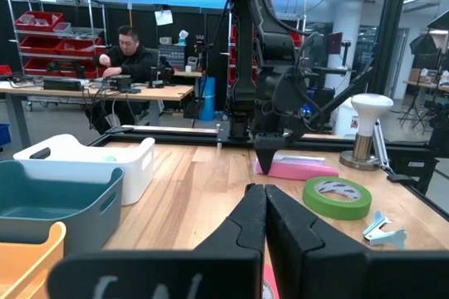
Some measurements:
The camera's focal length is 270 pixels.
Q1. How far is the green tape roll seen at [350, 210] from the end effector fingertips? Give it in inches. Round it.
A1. My estimate: 15 in.

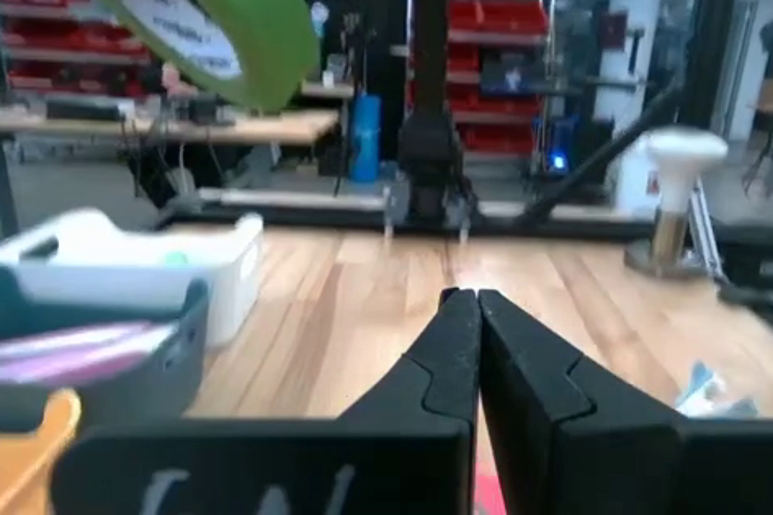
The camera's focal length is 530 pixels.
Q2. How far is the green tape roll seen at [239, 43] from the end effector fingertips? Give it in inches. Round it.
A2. My estimate: 6 in.

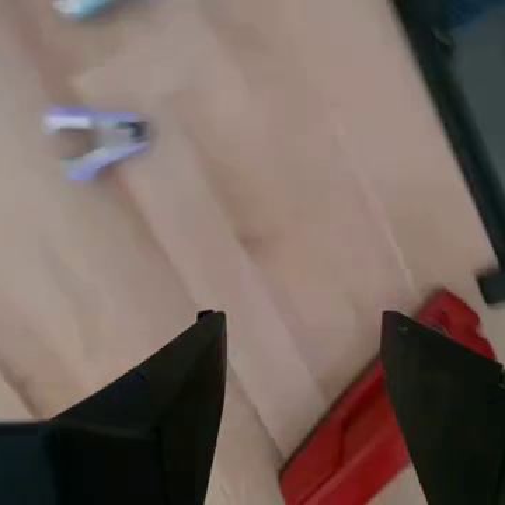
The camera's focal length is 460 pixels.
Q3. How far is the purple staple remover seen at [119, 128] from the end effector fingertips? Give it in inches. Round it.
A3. My estimate: 8 in.

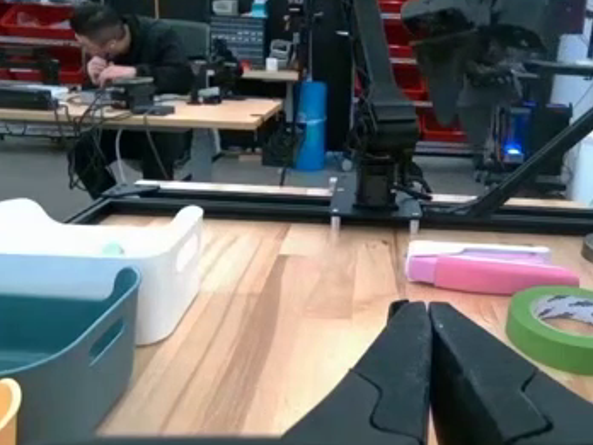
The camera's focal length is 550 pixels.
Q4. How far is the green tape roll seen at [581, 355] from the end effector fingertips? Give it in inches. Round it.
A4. My estimate: 15 in.

